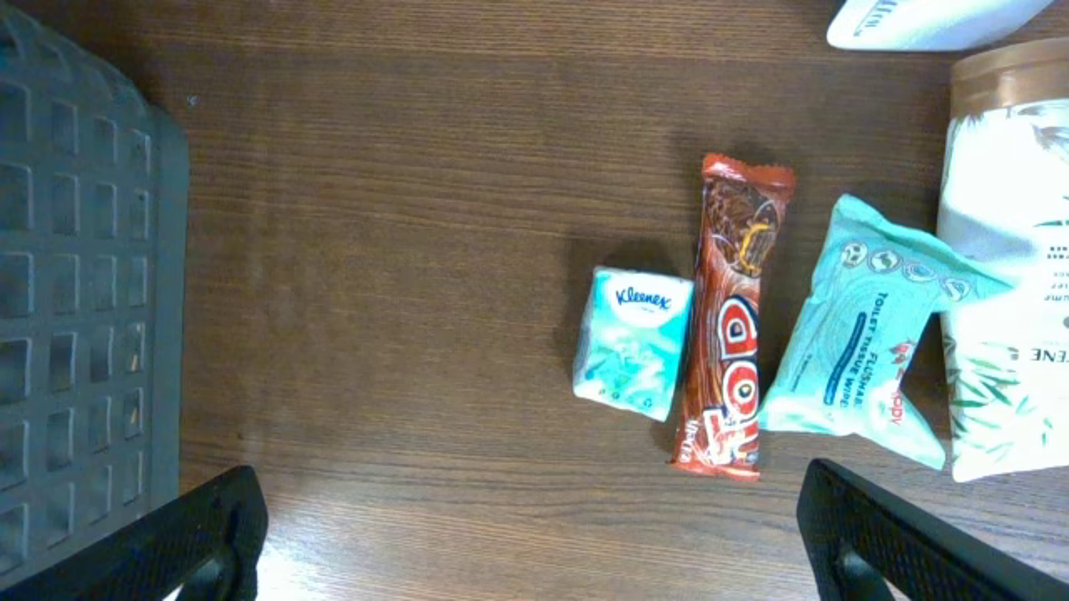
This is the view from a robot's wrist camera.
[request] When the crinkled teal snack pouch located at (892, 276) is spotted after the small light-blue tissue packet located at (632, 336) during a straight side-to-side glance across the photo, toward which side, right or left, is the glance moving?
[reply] right
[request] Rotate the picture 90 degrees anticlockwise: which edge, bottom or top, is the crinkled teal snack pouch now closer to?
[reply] top
